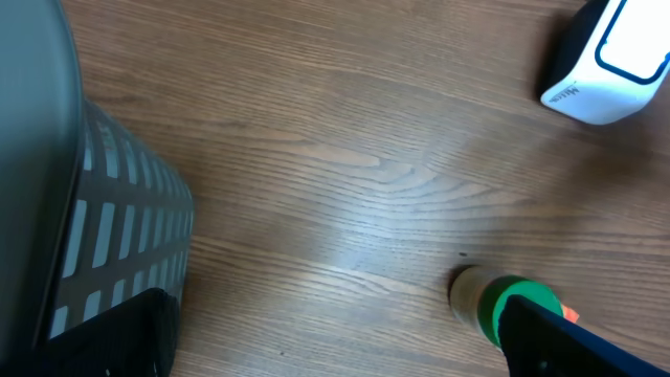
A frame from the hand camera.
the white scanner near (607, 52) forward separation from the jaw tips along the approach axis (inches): 11.2
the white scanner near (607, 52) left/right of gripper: right
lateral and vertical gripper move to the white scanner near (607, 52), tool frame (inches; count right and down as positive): 10.5, -1.9
